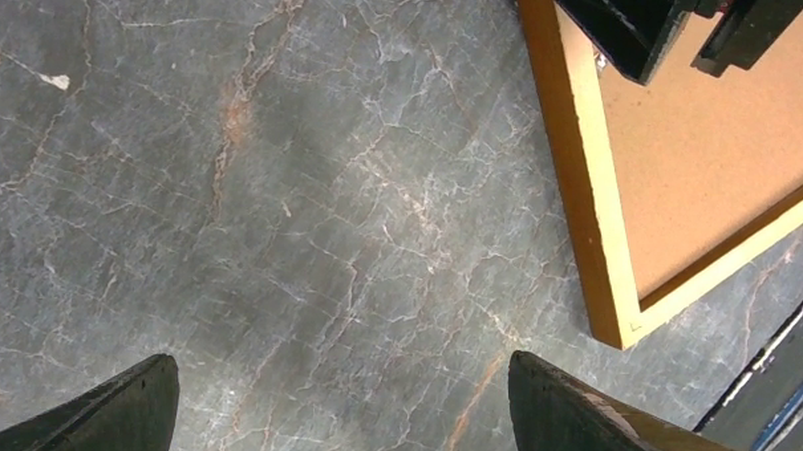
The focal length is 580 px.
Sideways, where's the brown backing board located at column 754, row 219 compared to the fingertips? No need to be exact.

Roughly 23 centimeters to the right.

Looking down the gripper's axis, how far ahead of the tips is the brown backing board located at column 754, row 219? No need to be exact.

The brown backing board located at column 754, row 219: 15 centimeters.

